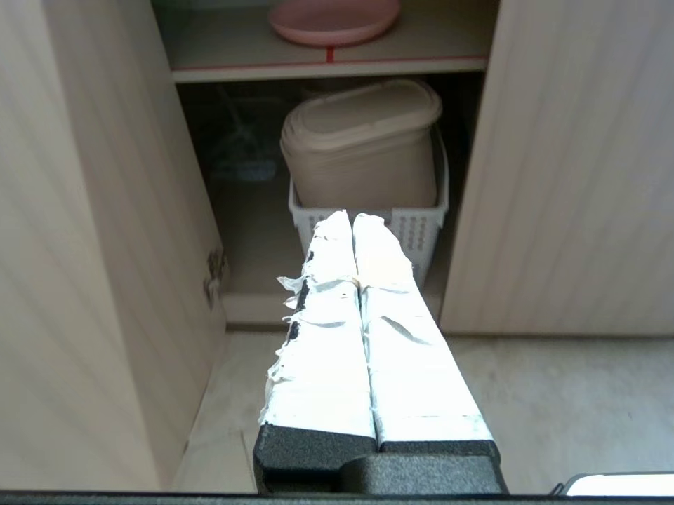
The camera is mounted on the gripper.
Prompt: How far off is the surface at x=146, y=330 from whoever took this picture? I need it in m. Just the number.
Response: 0.569

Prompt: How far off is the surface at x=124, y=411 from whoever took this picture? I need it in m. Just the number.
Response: 0.536

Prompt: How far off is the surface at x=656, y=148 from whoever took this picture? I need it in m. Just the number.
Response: 0.560

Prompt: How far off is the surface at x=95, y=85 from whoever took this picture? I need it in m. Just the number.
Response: 0.444

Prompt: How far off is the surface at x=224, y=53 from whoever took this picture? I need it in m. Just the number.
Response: 0.654

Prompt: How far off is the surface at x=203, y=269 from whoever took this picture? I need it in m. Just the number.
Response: 0.742

